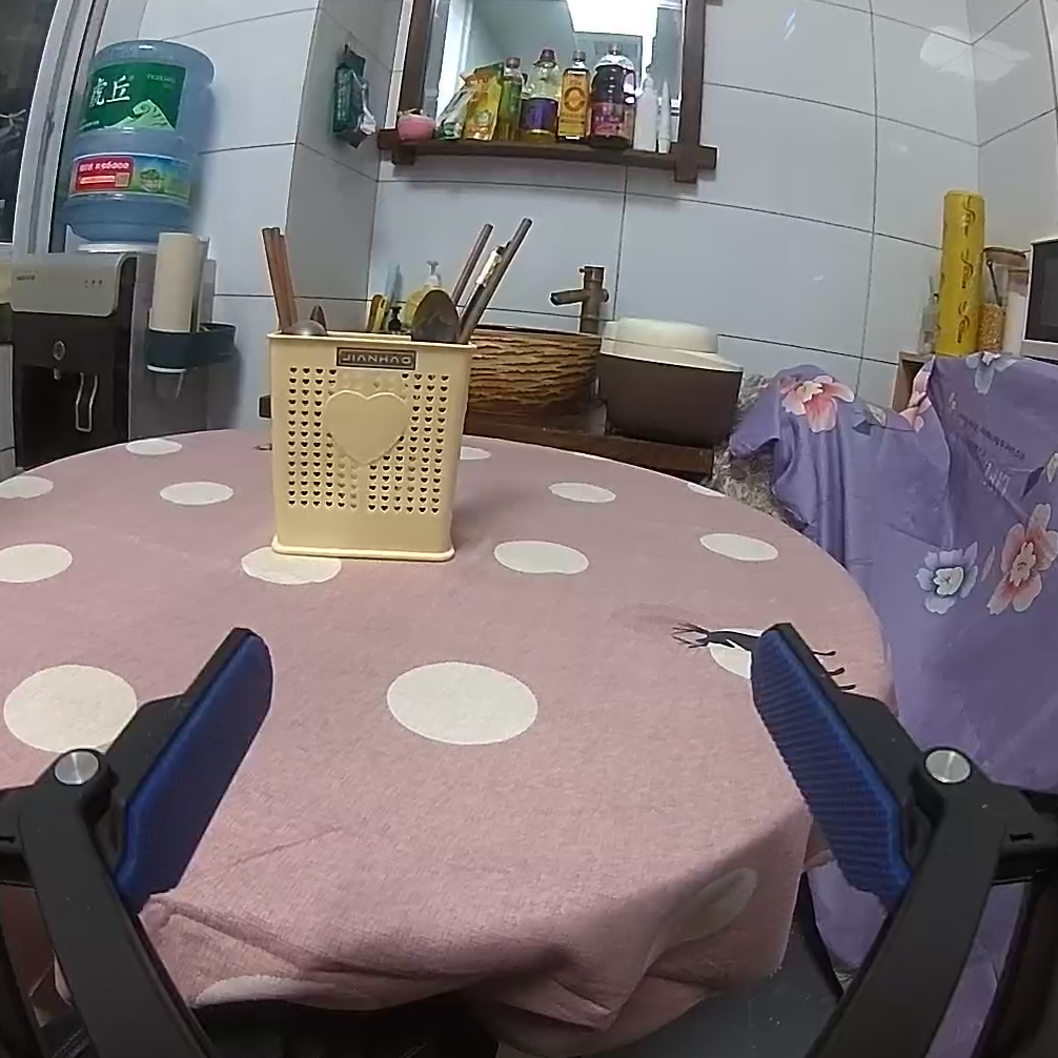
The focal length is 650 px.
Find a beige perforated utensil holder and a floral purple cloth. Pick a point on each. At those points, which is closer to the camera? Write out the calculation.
Beige perforated utensil holder: at (365, 412), depth ≈ 42.7 cm
Floral purple cloth: at (1049, 654), depth ≈ 53.4 cm
Depths: 42.7 < 53.4
Answer: beige perforated utensil holder
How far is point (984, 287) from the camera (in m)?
1.049
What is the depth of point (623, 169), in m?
1.353
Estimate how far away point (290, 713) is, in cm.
26.4
